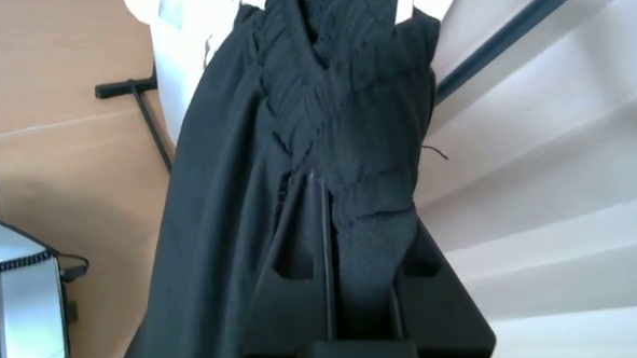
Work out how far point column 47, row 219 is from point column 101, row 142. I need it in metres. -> 0.278 m.
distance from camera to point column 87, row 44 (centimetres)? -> 118.8 cm.
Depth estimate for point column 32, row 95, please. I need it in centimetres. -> 105.2 cm.
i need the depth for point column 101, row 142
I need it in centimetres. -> 110.0 cm.
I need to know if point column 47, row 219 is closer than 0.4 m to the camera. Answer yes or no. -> No.
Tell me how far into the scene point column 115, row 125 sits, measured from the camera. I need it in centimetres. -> 113.9 cm.
